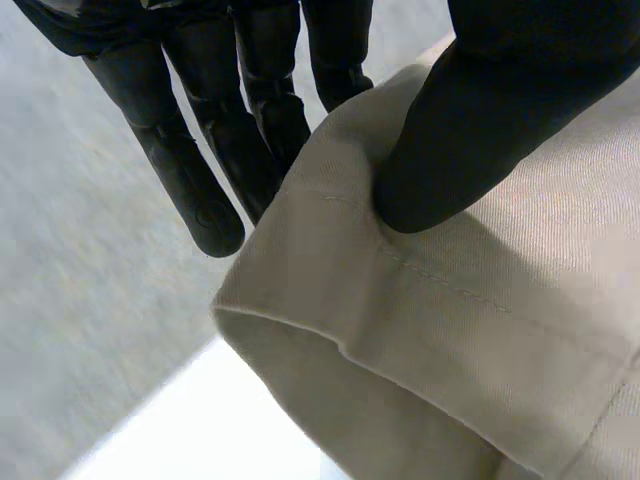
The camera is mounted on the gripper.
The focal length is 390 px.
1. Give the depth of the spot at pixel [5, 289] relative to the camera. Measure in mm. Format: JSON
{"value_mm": 491}
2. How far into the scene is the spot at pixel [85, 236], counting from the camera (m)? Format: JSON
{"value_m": 0.527}
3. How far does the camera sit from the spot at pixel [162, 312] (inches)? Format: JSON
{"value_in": 23.1}
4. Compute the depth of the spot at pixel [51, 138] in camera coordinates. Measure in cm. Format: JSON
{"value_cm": 49.8}
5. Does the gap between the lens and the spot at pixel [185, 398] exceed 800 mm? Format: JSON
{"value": false}
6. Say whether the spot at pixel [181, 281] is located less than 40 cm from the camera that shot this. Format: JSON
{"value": false}
